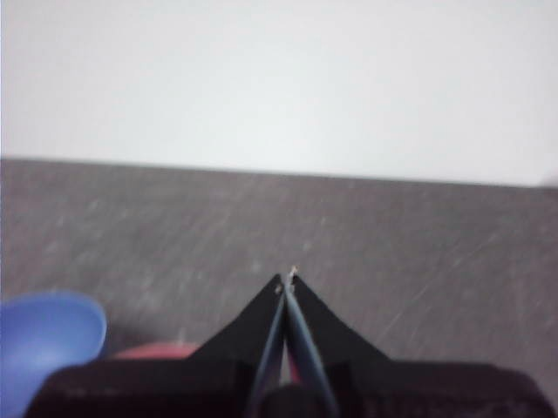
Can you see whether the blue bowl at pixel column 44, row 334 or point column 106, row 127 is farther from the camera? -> Point column 106, row 127.
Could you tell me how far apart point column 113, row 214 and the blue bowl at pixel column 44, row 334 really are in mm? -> About 319 millimetres.
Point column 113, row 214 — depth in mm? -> About 682 millimetres.
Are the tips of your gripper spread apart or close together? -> Close together
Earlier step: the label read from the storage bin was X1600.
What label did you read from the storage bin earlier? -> The label on the storage bin was X1600.
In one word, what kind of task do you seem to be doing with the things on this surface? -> Manipulation
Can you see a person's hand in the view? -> No, none is visible.
